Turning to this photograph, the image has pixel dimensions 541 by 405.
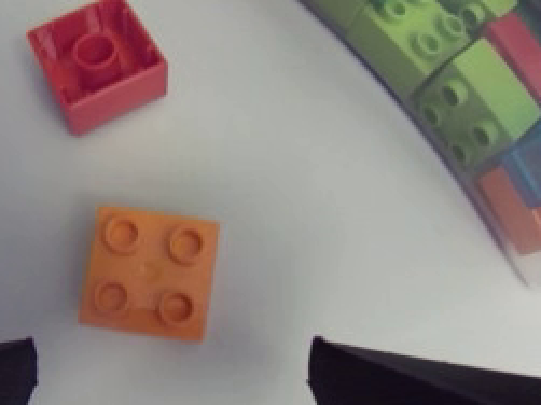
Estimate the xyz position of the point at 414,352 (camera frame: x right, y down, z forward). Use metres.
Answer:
(0.047, 0.046, 0.147)

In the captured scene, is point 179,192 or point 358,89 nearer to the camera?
point 179,192

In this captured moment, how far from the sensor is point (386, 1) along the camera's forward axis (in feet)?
0.458

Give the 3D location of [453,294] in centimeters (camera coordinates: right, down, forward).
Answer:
(6.3, 3.0, 15.6)

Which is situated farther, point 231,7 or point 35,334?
point 231,7

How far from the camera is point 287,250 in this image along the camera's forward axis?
0.482ft

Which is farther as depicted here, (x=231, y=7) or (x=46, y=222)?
(x=231, y=7)

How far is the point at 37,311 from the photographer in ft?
0.412

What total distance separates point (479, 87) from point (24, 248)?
0.141 m

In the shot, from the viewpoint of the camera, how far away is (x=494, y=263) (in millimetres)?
163

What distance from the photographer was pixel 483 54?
122 mm

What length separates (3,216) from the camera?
13.1 centimetres

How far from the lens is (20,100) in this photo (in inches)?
5.59

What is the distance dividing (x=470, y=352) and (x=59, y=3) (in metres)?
0.189

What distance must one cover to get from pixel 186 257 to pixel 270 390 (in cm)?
4.9

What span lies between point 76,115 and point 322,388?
9.5 centimetres

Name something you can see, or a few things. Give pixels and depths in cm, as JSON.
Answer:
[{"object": "red brick", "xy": [95, 61], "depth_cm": 13.9}, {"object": "orange brick", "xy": [149, 268], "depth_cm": 11.7}]

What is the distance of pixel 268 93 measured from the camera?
161 millimetres
